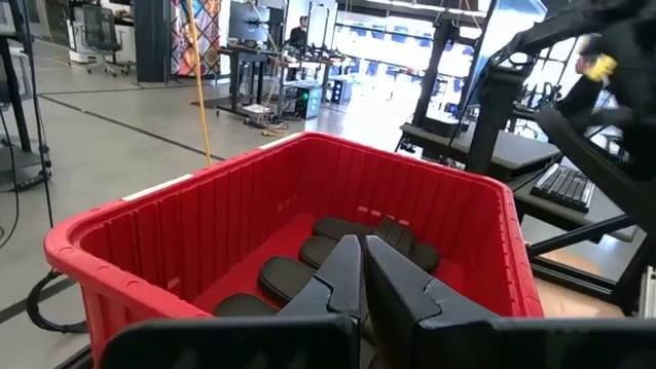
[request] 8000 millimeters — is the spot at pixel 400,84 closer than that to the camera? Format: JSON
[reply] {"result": true}
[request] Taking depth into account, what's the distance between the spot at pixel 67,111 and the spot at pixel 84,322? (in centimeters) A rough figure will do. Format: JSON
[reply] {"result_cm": 317}
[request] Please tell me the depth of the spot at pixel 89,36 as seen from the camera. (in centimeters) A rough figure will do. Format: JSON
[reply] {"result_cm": 498}
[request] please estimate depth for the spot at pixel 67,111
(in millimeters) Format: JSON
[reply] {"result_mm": 3516}
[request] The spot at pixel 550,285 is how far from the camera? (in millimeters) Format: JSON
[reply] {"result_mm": 696}
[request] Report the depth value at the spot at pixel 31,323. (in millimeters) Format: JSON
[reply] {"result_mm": 1257}
